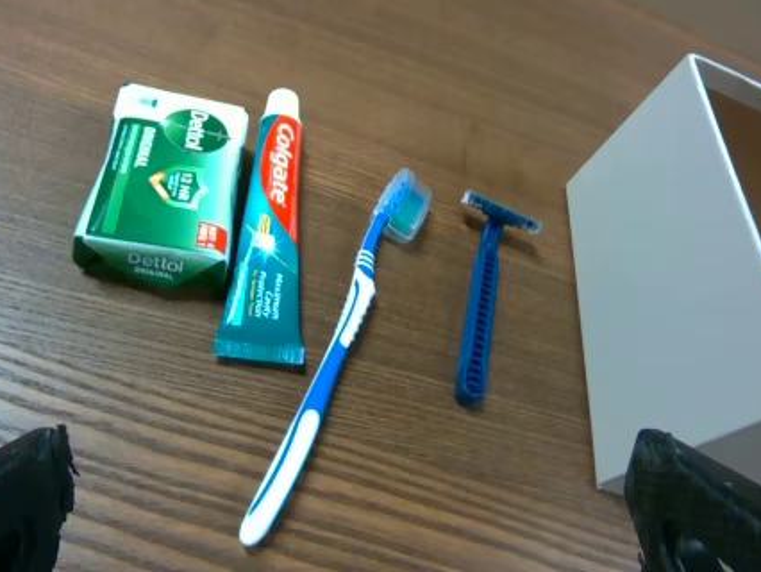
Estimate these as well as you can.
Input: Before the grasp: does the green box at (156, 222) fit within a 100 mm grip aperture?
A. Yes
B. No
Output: A.
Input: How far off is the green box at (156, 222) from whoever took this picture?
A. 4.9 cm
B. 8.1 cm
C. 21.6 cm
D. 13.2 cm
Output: C.
